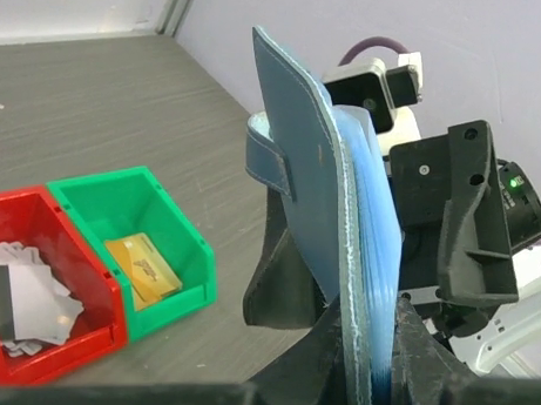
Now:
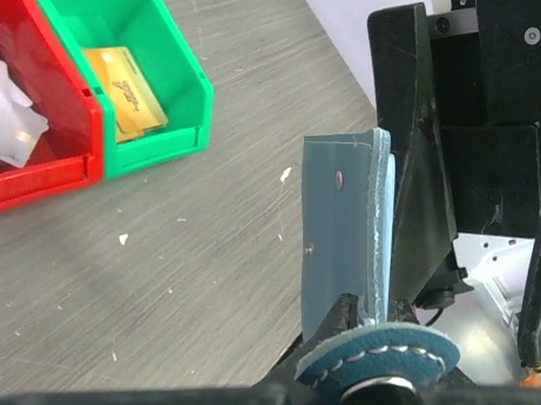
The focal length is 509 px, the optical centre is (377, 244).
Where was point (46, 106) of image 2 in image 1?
[80, 292]
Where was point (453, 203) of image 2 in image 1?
hidden
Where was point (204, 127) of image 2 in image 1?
[210, 283]
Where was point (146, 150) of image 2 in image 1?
[163, 311]
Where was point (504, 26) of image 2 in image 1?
moved
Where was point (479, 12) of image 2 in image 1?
moved
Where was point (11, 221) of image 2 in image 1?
hidden
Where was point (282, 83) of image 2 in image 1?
hidden
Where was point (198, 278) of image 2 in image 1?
out of view
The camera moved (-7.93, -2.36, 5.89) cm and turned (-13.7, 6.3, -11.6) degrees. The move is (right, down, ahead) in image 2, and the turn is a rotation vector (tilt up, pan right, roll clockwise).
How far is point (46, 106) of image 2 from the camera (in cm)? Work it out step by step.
Same point in image 1: (80, 292)
Lens distortion: small
With the camera's turn undone = (80, 292) rotated by (13.7, -6.3, 11.6) degrees = (1, 96)
Disparity in x = 1 - 46 = -45 px
Pixels from centre = 1 - 377 = -376 px
Depth = (focal length · move right - pixels from centre · move ahead) / disparity = (509 · (-7.93) - (-376) · 5.89) / (-45) = (-4036.37 - (-2214.64)) / (-45) = -1821.73 / (-45) = 40.5 cm
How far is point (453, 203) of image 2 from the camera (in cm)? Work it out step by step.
Same point in image 1: hidden, so can't triangulate
Depth ≈ 22.2 cm
